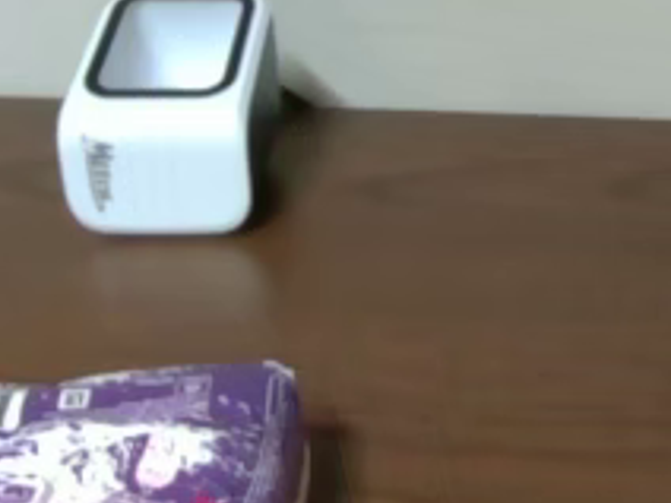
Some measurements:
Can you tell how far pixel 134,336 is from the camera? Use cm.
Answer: About 44 centimeters.
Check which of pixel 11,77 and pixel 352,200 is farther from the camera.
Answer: Pixel 11,77.
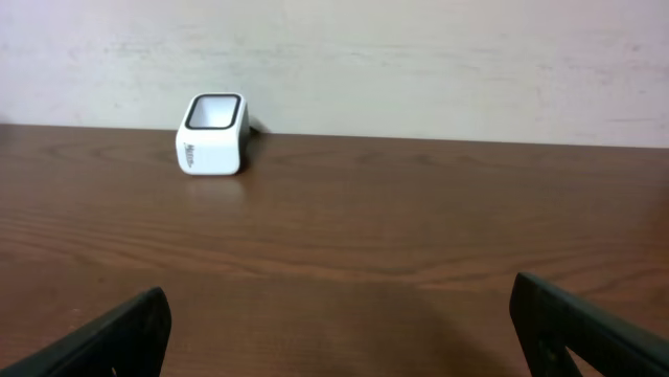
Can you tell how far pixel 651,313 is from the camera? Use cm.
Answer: About 28 centimeters.
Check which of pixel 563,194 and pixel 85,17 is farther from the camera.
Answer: Pixel 85,17.
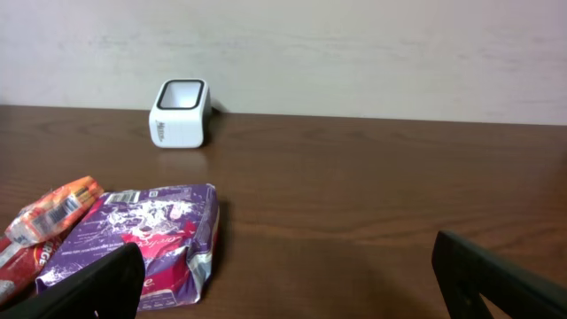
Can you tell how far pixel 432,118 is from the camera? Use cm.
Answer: About 58 centimeters.
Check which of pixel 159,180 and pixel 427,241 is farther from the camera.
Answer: Pixel 159,180.
